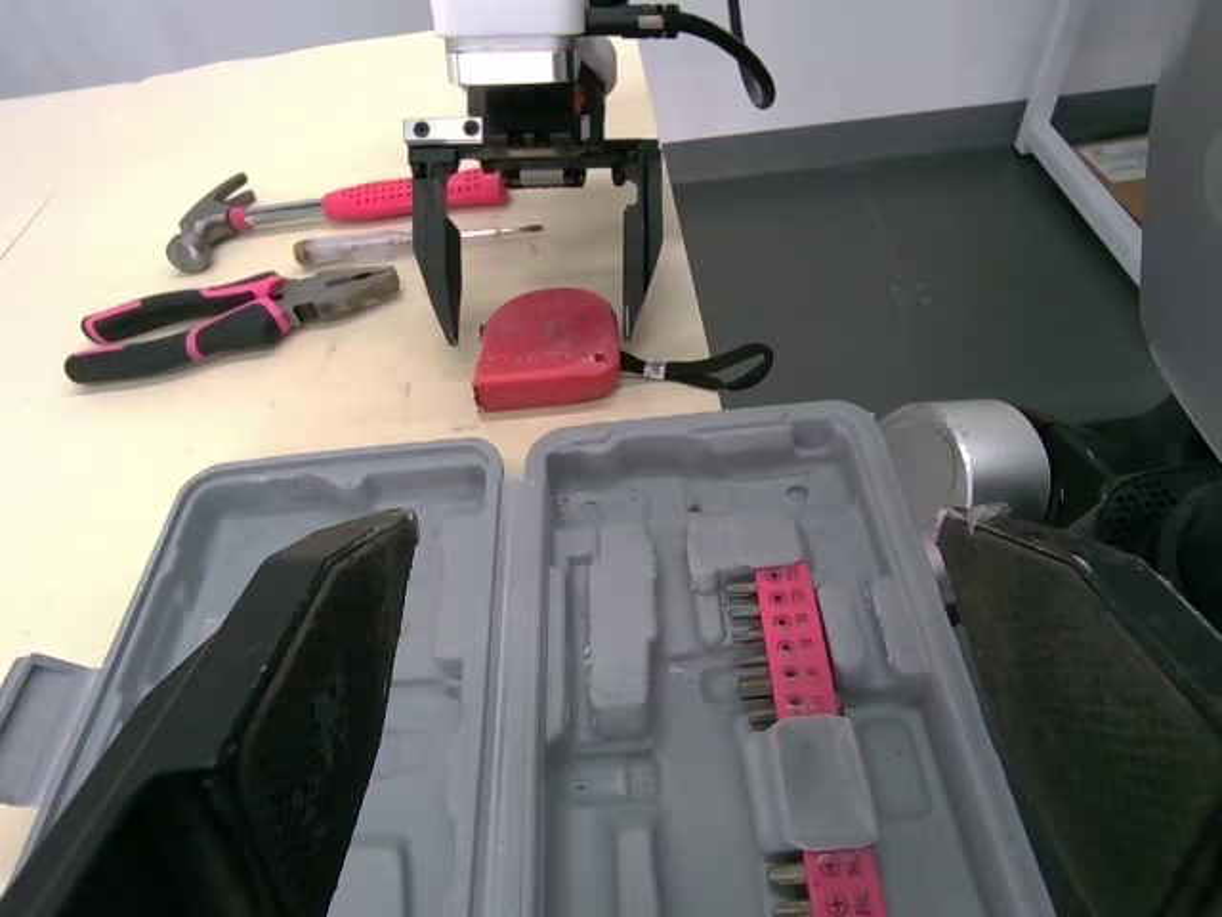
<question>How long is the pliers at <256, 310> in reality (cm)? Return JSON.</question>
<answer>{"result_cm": 14.9}</answer>
